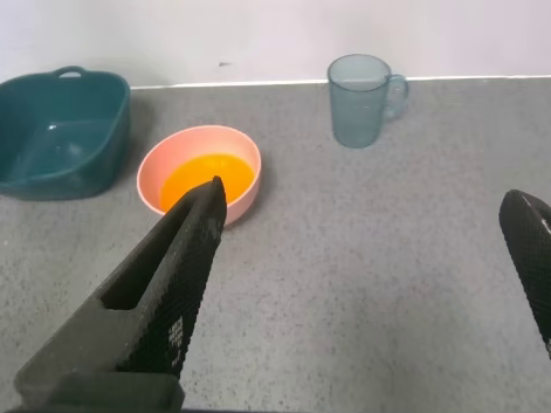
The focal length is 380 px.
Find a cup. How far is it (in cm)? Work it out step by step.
Pixel: (358, 100)
Edges: (365, 55), (373, 142)
Apparent span = √((373 - 365)² + (142 - 55)²) = 87 px
Physical span ≈ 12.1 cm
Depth = focal length × physical span / apparent span = 380 × 12.1 / 87 = 52.9 cm
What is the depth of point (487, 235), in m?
0.48
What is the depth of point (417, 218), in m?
0.50
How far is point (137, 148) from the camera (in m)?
0.58
